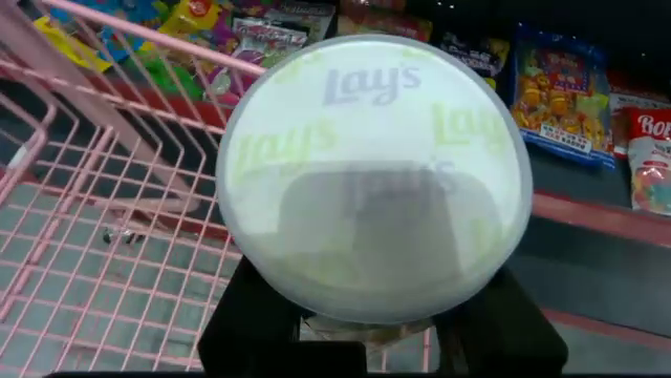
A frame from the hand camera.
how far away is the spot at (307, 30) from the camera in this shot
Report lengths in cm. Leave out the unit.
49.8
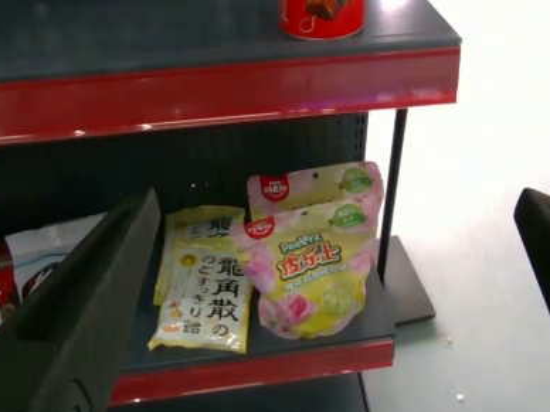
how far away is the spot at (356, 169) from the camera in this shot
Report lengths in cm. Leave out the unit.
59.0
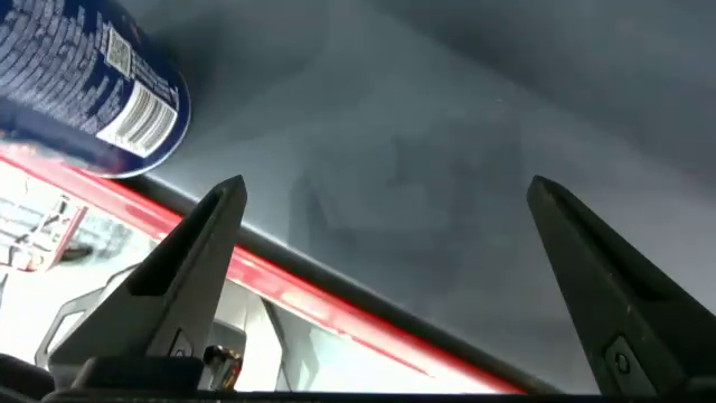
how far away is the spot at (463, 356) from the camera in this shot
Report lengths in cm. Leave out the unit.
17.8
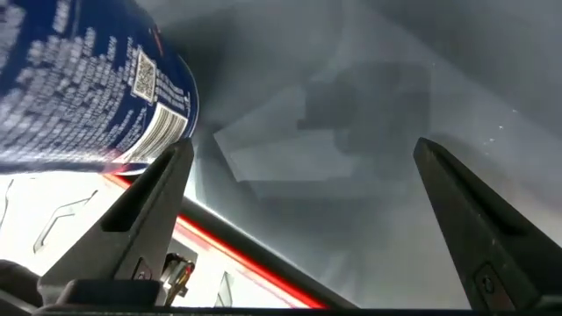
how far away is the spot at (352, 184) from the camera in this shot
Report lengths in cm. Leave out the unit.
15.3
